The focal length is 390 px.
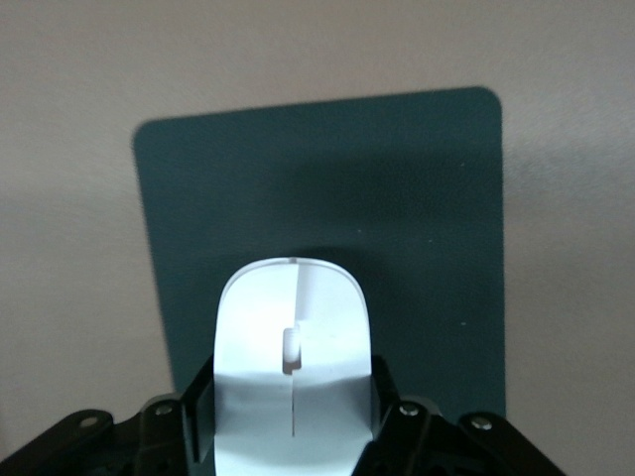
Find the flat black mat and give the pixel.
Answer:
(417, 208)

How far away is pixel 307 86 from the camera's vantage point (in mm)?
167

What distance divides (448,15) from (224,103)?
10.3cm

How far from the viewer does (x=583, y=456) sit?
19.4 cm

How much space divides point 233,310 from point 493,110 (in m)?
0.137

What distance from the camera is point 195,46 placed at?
0.164m

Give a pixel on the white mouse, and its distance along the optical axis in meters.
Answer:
[293,327], 0.129 meters

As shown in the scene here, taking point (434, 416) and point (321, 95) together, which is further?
point (321, 95)

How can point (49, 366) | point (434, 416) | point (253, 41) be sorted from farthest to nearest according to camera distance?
point (49, 366), point (253, 41), point (434, 416)

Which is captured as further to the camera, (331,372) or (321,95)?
(321,95)

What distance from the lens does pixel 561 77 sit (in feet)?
0.540

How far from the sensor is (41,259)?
0.181 metres

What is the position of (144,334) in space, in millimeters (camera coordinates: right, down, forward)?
(-86, 45, 186)

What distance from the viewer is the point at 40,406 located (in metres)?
0.193

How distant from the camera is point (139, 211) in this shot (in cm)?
17.6

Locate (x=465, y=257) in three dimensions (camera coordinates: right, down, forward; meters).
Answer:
(0.067, 0.007, 0.177)

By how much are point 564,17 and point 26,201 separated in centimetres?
25.1

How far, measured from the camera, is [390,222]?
0.174 metres

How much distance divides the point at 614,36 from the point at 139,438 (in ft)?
0.755
